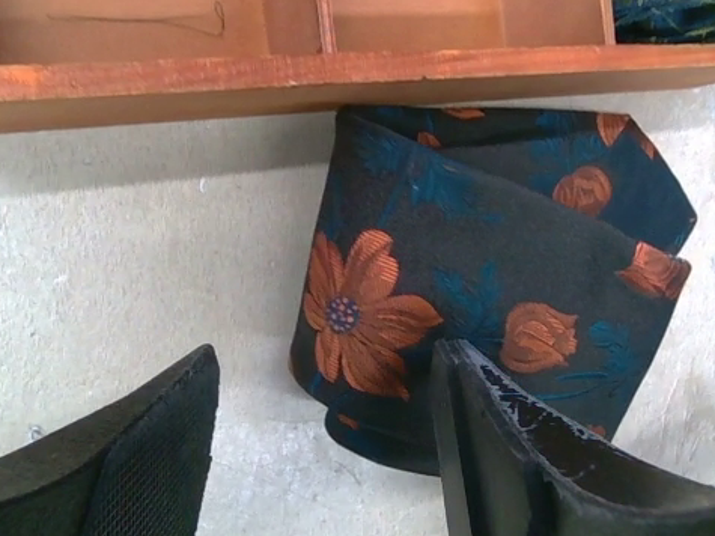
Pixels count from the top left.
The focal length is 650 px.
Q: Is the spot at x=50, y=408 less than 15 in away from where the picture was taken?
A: yes
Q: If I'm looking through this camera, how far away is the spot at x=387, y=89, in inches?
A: 6.5 in
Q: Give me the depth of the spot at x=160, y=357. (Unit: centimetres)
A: 18.4 cm
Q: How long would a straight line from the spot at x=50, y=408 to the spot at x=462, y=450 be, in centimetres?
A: 11.2 cm
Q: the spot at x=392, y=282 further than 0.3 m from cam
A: no
